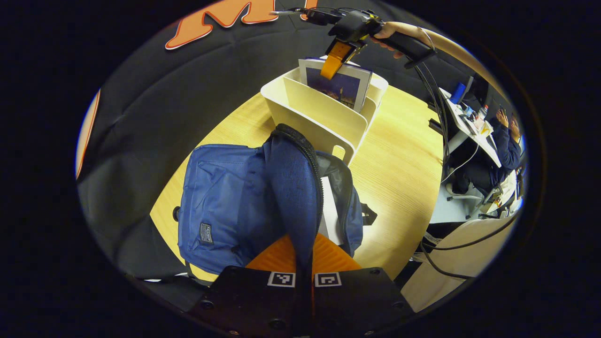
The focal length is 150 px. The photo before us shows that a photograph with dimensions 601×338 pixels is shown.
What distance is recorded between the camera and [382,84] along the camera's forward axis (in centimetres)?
32.3

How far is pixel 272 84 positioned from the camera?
29.8cm

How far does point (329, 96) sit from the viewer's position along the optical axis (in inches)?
12.47

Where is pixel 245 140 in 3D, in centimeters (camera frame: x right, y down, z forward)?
(-16.4, -10.9, 42.7)

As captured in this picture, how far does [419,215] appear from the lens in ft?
0.944

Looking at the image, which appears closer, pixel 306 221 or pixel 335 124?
pixel 306 221

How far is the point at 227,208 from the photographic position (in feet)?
0.943

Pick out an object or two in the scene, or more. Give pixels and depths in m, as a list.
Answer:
- blue fabric schoolbag (220,202): 0.290 m
- light wooden table (404,164): 0.349 m

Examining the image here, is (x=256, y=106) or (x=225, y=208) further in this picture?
(x=256, y=106)

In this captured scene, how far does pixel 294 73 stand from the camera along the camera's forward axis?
319mm

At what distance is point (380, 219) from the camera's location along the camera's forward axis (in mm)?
306

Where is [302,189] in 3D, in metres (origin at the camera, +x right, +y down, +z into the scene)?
(0.002, 0.016, 0.120)

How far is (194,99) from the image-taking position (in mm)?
294

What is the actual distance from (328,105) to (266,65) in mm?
353

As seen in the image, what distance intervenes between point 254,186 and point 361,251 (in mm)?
295

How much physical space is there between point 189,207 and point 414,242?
22.19 inches

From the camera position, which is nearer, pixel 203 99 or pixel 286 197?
pixel 286 197

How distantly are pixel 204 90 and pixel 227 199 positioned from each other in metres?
0.349
